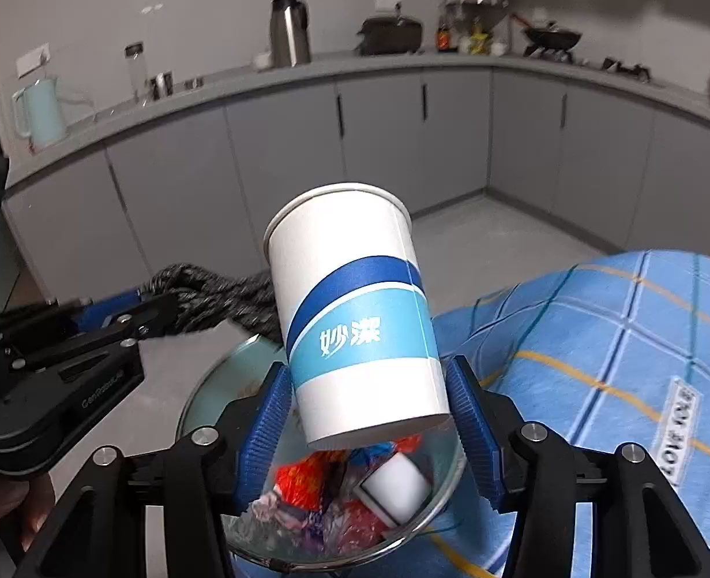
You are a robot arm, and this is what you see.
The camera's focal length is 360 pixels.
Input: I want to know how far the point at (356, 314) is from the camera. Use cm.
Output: 10.4 centimetres
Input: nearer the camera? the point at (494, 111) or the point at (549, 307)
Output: The point at (549, 307)
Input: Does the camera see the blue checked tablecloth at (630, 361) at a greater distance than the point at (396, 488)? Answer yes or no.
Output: No
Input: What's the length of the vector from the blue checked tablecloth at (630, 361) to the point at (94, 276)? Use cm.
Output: 131.1 centimetres
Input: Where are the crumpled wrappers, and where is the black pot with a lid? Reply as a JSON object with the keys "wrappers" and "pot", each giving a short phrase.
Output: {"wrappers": "in the bin", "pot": "on the counter"}
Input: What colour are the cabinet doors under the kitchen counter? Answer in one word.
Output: Grey
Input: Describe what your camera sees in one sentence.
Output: My gripper is holding a white paper cup with blue bands above a bin containing colourful wrappers, next to a blue checked cloth, with grey kitchen cabinets and a counter in the background.
